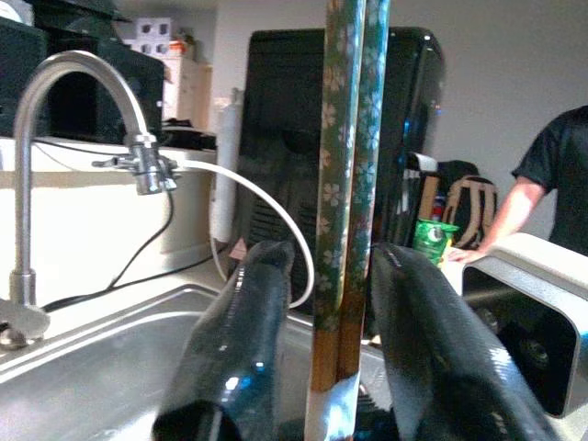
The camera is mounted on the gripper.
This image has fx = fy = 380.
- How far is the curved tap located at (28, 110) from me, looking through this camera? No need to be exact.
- 39 cm
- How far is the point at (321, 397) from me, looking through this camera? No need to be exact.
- 10 cm
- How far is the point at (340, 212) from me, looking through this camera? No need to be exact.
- 9 cm
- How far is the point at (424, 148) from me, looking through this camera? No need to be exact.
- 61 cm
